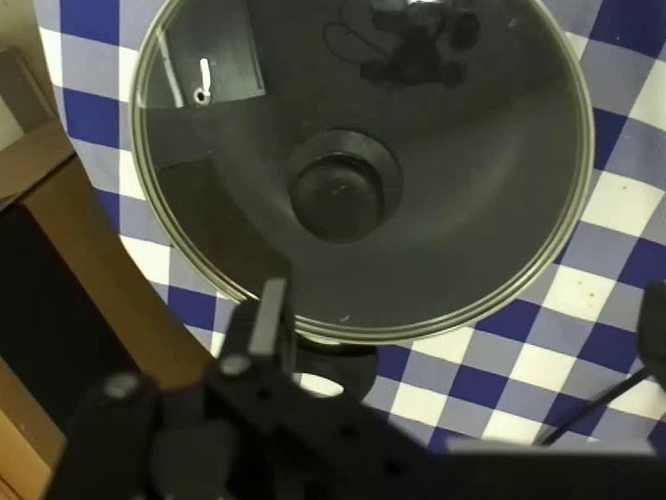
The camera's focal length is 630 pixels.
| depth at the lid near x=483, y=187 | 32.7 cm |
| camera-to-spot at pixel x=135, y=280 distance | 86.1 cm |
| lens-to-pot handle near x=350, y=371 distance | 41.3 cm |
